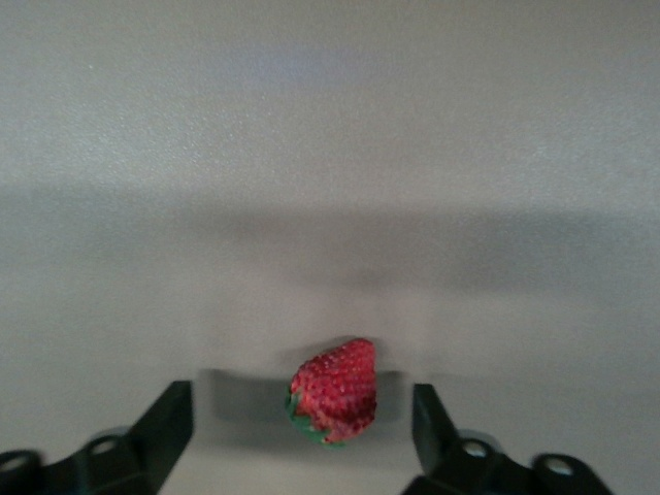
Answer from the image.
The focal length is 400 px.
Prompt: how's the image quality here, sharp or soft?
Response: It's a bit soft and grainy, with dim, muted lighting.

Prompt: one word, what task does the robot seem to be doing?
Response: Grasping

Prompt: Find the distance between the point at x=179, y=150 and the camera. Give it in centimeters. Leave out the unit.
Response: 14.3

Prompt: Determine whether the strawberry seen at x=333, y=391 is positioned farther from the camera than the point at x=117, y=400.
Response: No

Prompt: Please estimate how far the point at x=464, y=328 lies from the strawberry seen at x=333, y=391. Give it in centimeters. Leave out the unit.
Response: 5.5

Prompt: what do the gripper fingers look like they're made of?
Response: Black plastic or painted metal

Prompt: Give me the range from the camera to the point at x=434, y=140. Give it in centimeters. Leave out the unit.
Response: 13.9

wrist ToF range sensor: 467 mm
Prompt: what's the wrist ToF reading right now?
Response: 467 mm

